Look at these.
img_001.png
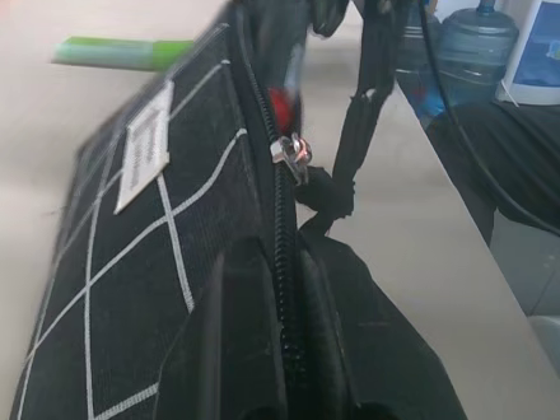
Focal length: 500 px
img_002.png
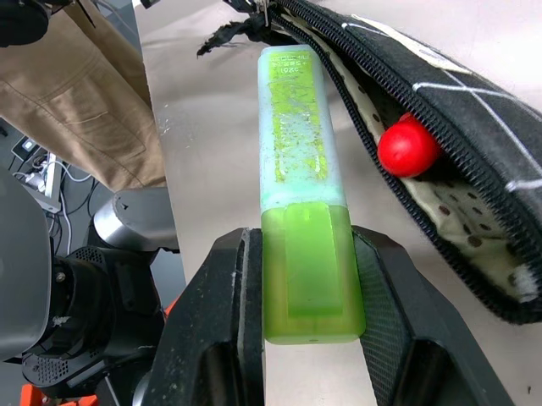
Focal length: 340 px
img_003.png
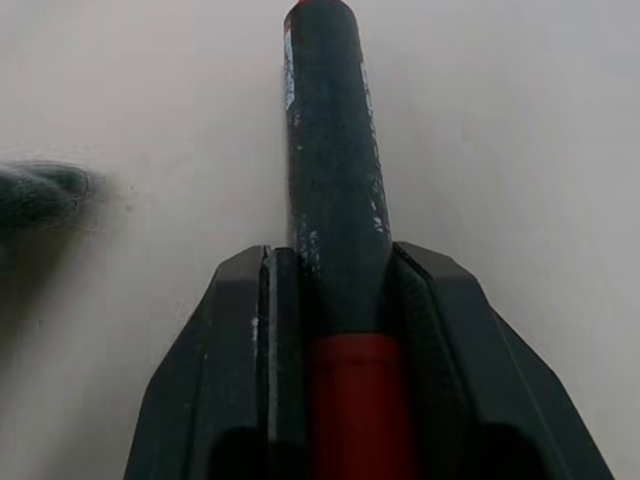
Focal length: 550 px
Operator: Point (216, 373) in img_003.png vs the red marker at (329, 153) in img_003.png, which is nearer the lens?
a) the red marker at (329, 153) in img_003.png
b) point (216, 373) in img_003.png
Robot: b)
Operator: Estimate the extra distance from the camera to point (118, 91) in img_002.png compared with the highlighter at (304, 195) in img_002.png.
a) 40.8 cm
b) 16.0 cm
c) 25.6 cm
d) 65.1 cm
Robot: d)
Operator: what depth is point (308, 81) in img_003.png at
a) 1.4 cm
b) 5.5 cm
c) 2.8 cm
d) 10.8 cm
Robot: d)
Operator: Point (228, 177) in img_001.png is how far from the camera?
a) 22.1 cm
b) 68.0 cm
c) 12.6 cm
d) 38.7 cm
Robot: c)
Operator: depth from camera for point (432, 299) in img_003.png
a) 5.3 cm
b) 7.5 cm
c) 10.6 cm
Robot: b)
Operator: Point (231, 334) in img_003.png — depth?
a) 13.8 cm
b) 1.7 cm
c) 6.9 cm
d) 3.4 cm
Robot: c)
